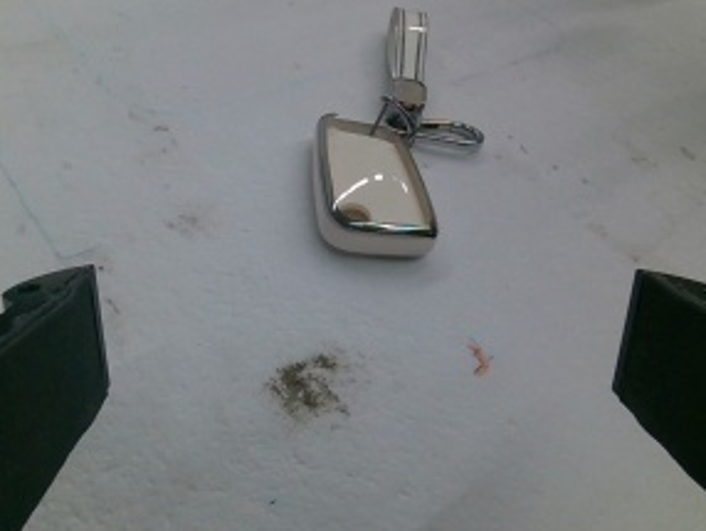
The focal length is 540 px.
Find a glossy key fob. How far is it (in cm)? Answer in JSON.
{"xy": [376, 221], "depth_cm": 18.2}
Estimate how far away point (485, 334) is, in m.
0.175
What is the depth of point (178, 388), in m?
0.148
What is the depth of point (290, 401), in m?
0.150
